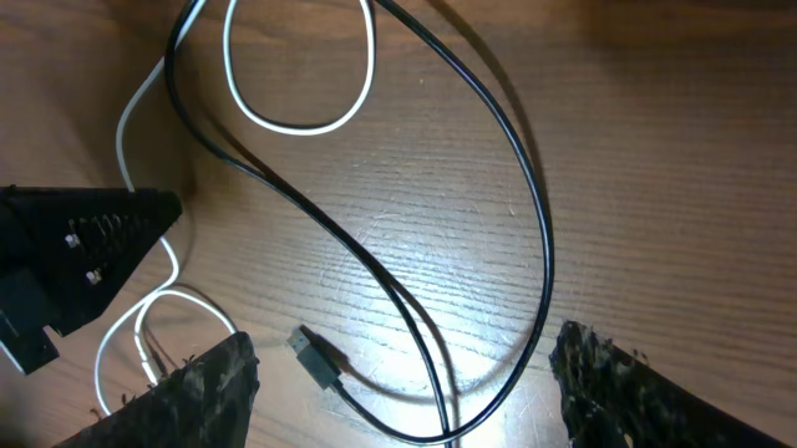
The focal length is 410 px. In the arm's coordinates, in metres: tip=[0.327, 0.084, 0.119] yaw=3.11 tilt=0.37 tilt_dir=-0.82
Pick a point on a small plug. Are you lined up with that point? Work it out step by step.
Small plug: at (319, 366)
Where the gripper would land: (460, 248)
Offset right in the picture ≈ -0.086 m
Offset up in the picture ≈ -0.082 m
Picture right, in the arm's axes = (cos(yaw), sin(yaw)) = (cos(3.11), sin(3.11)) = (-1.000, 0.032)
Picture up, in the arm's axes = (-sin(yaw), cos(yaw)) = (-0.032, -1.000)
Move = offset right × picture right + offset up × picture up = -0.086 × (-1.000, 0.032) + (-0.082) × (-0.032, -1.000) = (0.089, 0.079) m
Goal = tip + move = (0.327, 0.084) + (0.089, 0.079) = (0.416, 0.163) m
Distance to move = √(0.089² + 0.079²) = 0.119 m
Lined up (within 0.02 m)? 0.119 ≥ 0.02, so no
